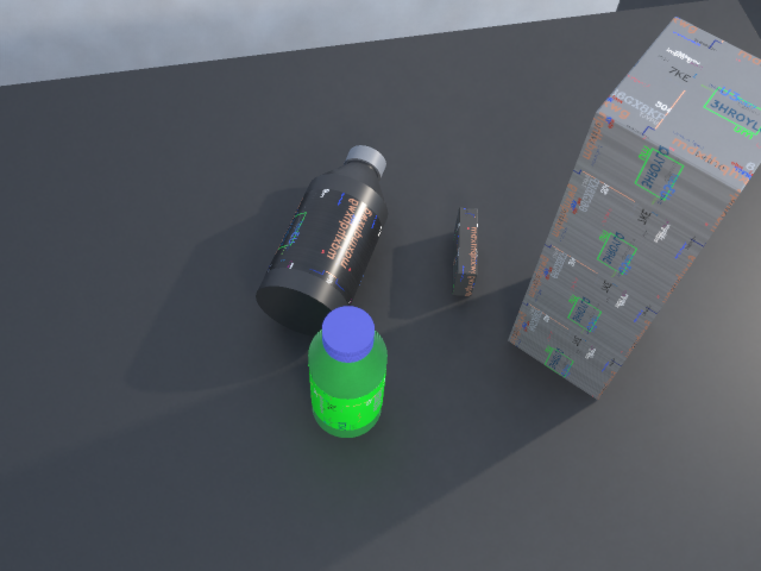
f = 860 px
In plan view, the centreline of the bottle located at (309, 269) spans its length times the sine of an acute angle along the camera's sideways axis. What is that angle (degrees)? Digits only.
15
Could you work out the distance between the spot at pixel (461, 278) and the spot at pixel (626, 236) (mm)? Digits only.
175
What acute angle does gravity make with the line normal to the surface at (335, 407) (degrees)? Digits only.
90
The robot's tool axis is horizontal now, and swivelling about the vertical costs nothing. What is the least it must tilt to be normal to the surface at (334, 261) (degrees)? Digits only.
61
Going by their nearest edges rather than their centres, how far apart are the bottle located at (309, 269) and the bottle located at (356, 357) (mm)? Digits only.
20
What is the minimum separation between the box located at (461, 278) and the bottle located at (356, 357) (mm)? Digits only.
92
